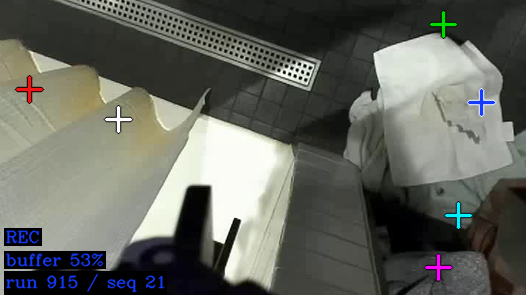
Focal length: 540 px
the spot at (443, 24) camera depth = 111 centimetres
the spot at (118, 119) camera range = 102 centimetres
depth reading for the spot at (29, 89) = 98 centimetres
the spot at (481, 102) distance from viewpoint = 113 centimetres
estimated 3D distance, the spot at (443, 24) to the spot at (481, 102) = 19 centimetres
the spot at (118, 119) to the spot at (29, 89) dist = 16 centimetres
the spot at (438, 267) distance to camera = 83 centimetres
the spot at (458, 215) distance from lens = 111 centimetres
